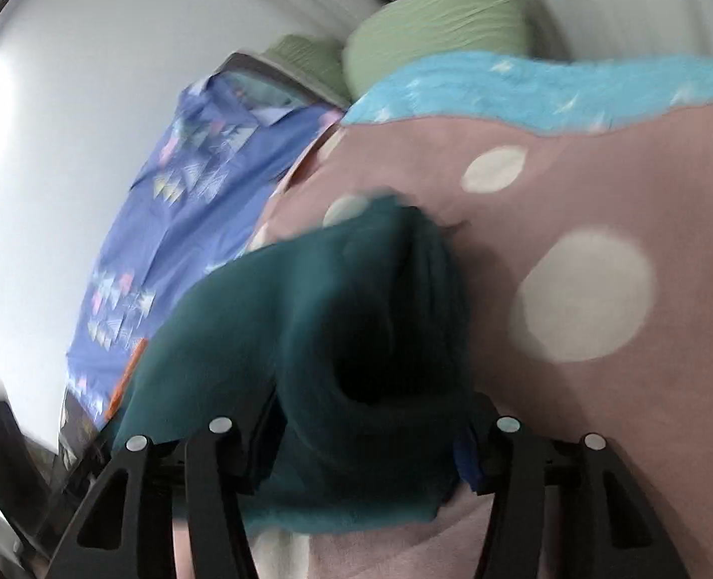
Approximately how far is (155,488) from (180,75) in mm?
1239

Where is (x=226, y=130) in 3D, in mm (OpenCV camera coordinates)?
(-366, -443, 730)

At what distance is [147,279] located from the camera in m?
0.794

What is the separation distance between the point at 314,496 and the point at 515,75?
0.312 meters

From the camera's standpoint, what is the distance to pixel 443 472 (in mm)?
80

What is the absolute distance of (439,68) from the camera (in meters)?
0.299

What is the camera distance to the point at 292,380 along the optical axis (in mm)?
78

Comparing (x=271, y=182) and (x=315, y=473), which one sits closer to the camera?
(x=315, y=473)

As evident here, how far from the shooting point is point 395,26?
0.438 meters

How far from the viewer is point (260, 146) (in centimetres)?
73.3

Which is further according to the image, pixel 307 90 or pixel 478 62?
pixel 307 90

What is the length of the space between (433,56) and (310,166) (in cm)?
26.3

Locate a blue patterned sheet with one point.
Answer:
[183,212]

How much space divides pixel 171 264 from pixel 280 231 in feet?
1.930

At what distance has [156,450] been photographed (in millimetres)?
63

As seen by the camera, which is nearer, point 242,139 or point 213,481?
point 213,481

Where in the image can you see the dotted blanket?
(599,388)

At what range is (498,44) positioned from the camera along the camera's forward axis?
267 mm

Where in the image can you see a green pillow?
[438, 27]

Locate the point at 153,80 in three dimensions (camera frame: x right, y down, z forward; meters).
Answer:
(-0.743, -0.749, 0.741)
